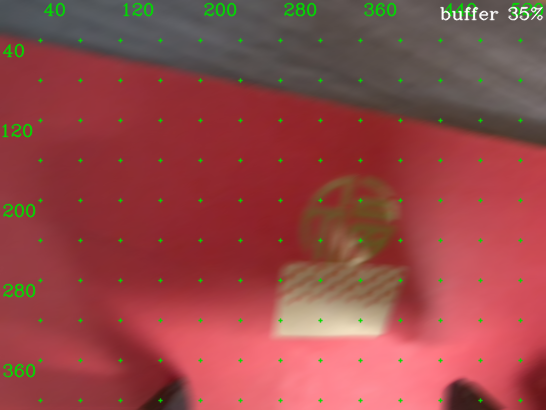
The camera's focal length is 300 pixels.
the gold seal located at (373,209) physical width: 0.025 meters
